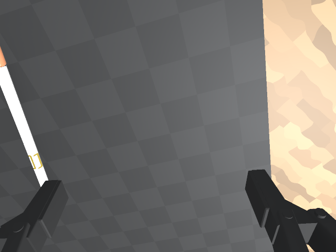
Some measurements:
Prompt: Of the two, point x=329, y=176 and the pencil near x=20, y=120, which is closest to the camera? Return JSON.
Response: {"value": "pencil near x=20, y=120"}

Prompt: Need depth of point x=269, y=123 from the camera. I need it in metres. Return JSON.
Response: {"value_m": 0.163}

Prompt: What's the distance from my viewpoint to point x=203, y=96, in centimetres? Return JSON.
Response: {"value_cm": 15.1}

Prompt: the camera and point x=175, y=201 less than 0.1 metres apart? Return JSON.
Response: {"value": false}

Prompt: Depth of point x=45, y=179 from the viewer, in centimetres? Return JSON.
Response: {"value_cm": 18.1}

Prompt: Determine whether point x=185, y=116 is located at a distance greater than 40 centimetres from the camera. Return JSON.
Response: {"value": false}

